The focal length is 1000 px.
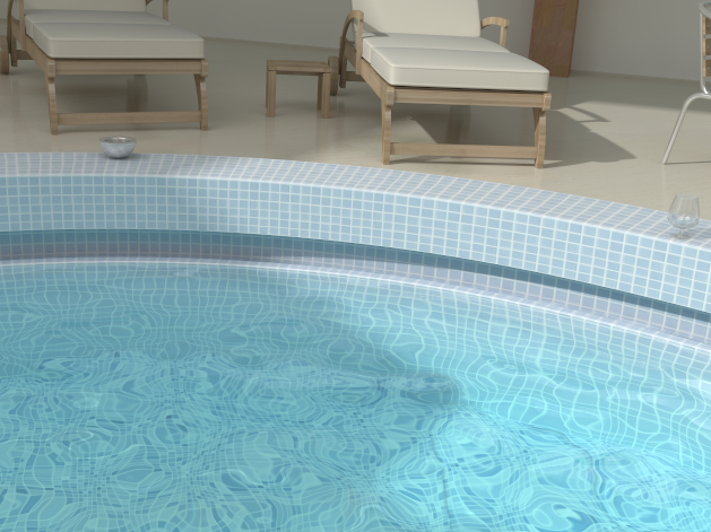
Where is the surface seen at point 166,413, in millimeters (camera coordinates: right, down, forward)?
(-494, 388, 2627)

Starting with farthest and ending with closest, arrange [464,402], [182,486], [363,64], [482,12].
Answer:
[482,12] > [363,64] > [464,402] > [182,486]

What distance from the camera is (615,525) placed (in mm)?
2233

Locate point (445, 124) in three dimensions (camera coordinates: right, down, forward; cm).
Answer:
(48, -75, 529)

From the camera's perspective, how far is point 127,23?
5134 mm

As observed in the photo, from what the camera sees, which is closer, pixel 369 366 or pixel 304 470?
pixel 304 470

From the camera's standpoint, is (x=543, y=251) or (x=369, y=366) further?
(x=543, y=251)

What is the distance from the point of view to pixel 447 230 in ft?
11.7

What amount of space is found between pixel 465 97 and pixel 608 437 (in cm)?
205

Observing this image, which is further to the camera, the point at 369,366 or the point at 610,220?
the point at 610,220

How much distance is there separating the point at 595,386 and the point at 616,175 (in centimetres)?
171

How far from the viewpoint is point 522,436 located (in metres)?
2.61

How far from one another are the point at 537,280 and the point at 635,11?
4.42 meters

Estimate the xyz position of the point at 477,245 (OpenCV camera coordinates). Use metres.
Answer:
(0.43, -0.07, 3.54)

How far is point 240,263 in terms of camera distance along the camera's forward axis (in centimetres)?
376

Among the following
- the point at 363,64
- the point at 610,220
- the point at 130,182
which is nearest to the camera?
the point at 610,220

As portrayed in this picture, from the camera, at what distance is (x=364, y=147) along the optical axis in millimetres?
4651

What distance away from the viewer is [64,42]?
4432 millimetres

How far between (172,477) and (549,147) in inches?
122

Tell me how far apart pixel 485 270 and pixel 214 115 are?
2.09 metres

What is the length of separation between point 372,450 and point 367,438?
0.19ft

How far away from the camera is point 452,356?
3.08 metres

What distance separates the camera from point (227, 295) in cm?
347
